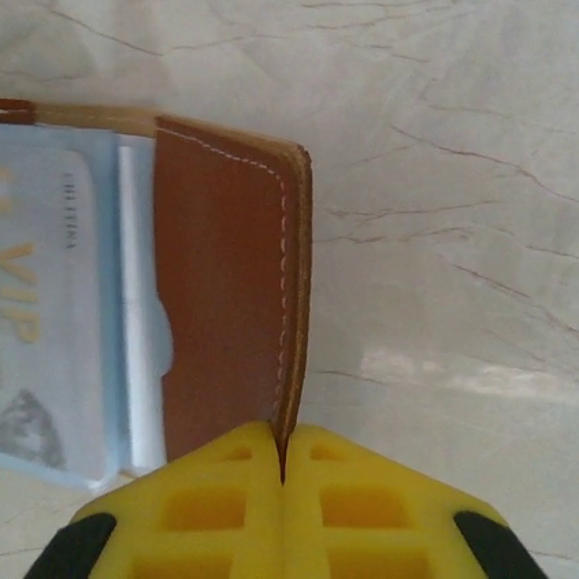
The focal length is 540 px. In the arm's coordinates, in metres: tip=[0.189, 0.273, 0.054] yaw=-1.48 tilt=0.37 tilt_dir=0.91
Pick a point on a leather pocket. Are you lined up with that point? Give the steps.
Leather pocket: pixel (226, 293)
Going straight down, the gripper lands at: (327, 360)
Offset right in the picture ≈ -0.021 m
Offset up in the picture ≈ 0.018 m
Picture right, in the arm's axes = (cos(yaw), sin(yaw)) = (cos(-1.48), sin(-1.48)) = (0.091, -0.996)
Picture up, in the arm's axes = (-sin(yaw), cos(yaw)) = (0.996, 0.091)
Move = offset right * picture right + offset up * picture up = -0.021 * (0.091, -0.996) + 0.018 * (0.996, 0.091) = (0.016, 0.023) m
New position = tip + move = (0.189, 0.273) + (0.016, 0.023) = (0.205, 0.296) m
Distance to move = sqrt(0.016^2 + 0.023^2) = 0.028 m
Lined up (within 0.02 m)? 0.028 >= 0.02, so no
